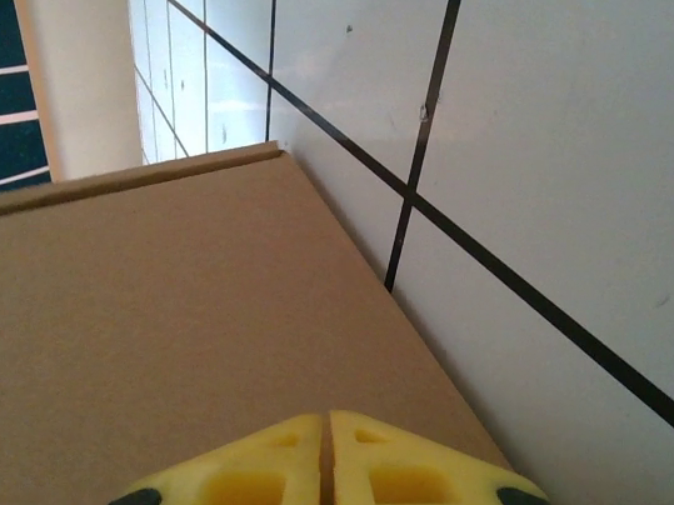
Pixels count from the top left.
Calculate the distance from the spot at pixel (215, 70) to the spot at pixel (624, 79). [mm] 228
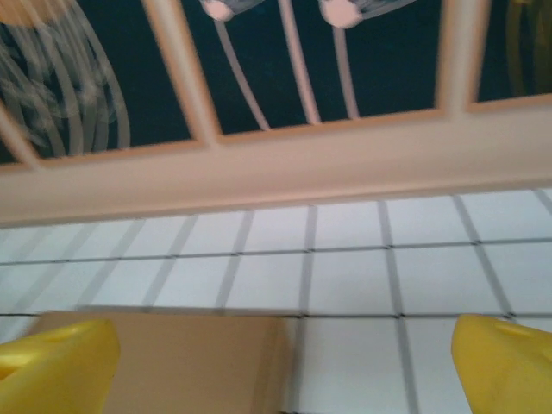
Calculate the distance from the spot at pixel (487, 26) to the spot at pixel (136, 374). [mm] 513
